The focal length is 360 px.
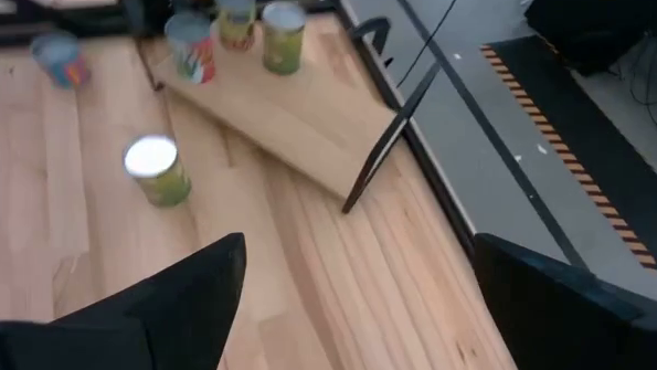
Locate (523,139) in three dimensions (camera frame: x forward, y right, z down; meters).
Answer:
(1.902, 1.042, -0.241)

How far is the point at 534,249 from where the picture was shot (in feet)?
5.240

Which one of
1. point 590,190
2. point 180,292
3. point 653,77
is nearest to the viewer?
point 180,292

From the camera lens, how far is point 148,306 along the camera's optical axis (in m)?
0.063

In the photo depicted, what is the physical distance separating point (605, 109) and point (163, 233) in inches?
99.68

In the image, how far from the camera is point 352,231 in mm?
569

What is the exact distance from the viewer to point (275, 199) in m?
0.572

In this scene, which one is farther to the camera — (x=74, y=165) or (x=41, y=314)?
(x=74, y=165)

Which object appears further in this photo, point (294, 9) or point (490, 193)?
point (490, 193)

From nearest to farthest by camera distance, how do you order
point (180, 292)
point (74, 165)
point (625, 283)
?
point (180, 292)
point (74, 165)
point (625, 283)

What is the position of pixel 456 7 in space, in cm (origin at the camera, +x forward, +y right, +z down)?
(243.3, 87.4, -121.1)

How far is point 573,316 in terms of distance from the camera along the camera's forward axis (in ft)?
0.227

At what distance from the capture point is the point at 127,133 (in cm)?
58.5

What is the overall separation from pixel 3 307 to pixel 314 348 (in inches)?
15.37

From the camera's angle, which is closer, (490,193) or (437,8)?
(490,193)

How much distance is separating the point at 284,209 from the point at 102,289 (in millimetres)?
267

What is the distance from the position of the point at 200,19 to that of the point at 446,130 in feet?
5.026

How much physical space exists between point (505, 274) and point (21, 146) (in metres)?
0.690

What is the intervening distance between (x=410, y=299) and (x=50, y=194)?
548 millimetres

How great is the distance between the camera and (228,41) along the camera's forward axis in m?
0.633

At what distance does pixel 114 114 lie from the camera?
1.962 ft

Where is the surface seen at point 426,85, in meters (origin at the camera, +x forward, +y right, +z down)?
(0.493, 0.135, -0.136)

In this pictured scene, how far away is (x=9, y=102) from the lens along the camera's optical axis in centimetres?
57.8
